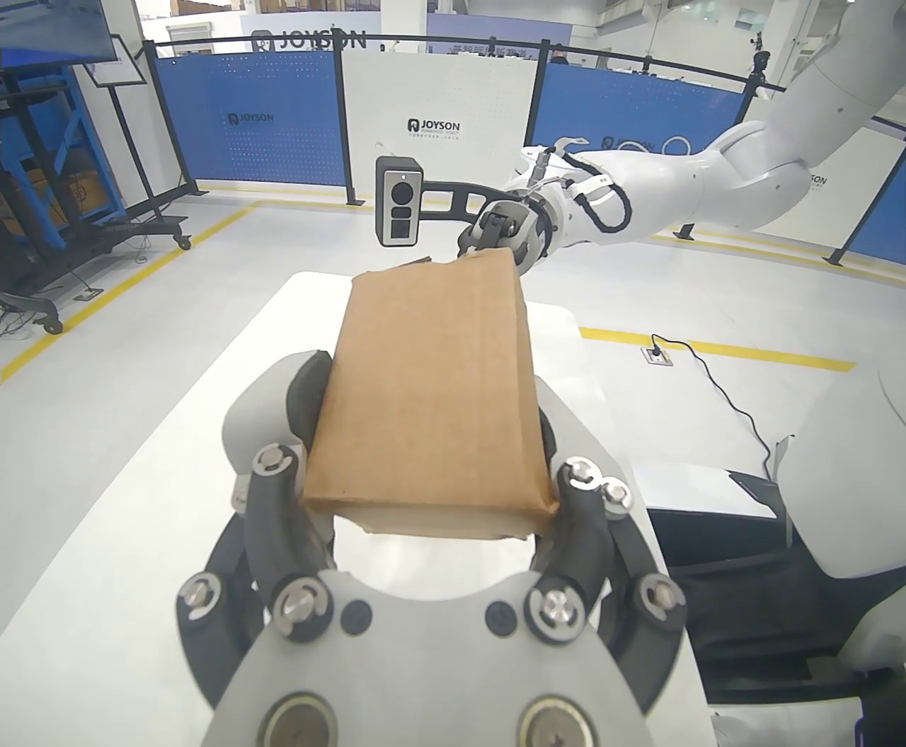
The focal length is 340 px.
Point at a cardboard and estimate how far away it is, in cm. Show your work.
Pixel: (429, 431)
Endpoints: (317, 423), (535, 389)
Size in the image = sqrt((535 - 317)^2 + (423 - 389)^2) = 221 px
Physical size: about 6.5 cm
Depth = focal length * physical size / size in the image = 340 * 6.5 / 221 = 10.0 cm
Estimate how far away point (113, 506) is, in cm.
32.9
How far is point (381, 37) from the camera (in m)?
2.37
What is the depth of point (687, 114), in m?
2.27
